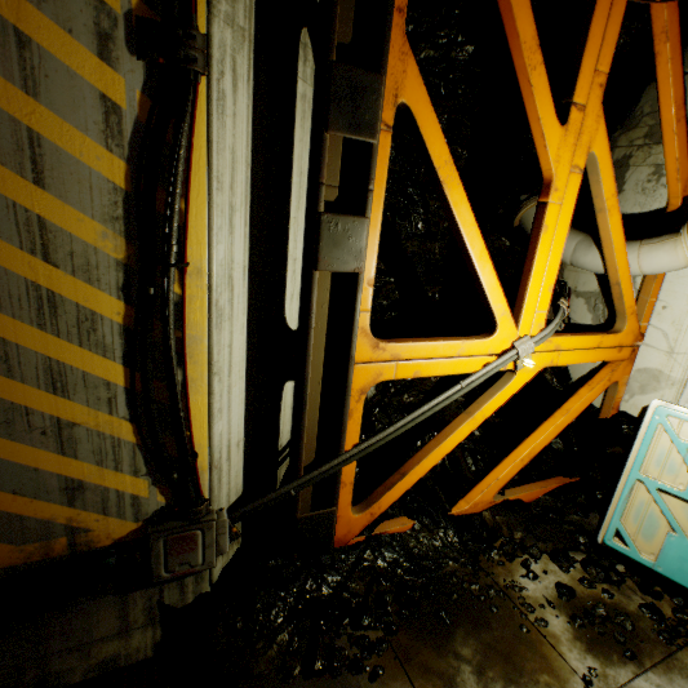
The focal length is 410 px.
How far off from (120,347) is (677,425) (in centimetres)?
591

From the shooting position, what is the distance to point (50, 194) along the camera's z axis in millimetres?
2641

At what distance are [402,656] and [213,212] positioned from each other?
4162 millimetres

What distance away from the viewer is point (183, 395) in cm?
337

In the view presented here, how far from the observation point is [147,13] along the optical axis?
2.56 meters

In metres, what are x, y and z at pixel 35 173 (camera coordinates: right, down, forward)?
(-1.86, -1.03, 2.58)

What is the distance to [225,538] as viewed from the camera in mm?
3809

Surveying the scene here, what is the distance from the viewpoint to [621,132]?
19.9 feet

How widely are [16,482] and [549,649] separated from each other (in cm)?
488

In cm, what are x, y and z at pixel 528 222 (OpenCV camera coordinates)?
(284, -186, 629)

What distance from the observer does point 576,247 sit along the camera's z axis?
5734 millimetres

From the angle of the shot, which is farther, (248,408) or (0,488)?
(248,408)

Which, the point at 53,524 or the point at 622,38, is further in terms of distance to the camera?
the point at 622,38

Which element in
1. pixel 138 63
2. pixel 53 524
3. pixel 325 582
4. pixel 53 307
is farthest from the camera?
pixel 325 582

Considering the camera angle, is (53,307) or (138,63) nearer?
(138,63)

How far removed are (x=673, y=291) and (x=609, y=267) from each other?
113cm

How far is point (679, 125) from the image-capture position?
4773 millimetres

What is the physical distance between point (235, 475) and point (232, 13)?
3728 mm

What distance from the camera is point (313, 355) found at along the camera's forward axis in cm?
390

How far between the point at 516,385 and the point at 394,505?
218cm

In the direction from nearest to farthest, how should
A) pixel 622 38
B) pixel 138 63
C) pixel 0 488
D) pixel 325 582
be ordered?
1. pixel 138 63
2. pixel 0 488
3. pixel 325 582
4. pixel 622 38

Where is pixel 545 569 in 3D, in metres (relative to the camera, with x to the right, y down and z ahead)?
(2.43, 2.72, 4.85)

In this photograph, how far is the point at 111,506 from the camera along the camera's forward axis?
11.2 ft
